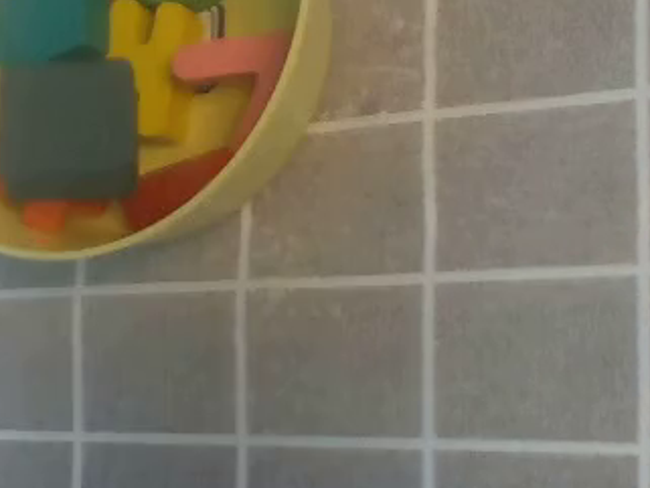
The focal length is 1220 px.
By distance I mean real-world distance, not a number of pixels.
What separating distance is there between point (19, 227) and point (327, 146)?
78 mm

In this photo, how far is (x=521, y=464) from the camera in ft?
0.903

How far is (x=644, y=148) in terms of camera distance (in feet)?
0.908

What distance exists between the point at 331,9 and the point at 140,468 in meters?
0.125

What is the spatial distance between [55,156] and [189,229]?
36 mm

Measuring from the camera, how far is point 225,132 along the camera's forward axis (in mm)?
309

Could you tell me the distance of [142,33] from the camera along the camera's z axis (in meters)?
0.312

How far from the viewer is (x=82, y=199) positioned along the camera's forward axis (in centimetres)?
29.2

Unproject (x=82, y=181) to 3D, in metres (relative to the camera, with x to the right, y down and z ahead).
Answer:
(-0.057, -0.015, 0.287)

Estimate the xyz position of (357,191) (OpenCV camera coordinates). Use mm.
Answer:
(8, -13, 299)

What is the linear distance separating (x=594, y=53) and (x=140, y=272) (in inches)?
4.86

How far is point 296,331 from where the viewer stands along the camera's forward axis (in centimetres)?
29.9

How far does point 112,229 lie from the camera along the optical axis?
30.0 cm

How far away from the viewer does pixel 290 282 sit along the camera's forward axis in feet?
0.990

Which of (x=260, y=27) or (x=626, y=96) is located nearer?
(x=626, y=96)

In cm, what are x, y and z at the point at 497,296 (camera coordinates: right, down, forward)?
(3.9, 1.2, 28.3)

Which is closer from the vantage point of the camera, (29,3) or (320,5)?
(320,5)

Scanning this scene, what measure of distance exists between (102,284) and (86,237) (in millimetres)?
24

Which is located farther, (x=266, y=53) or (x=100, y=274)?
(x=100, y=274)

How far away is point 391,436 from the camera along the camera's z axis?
0.941ft
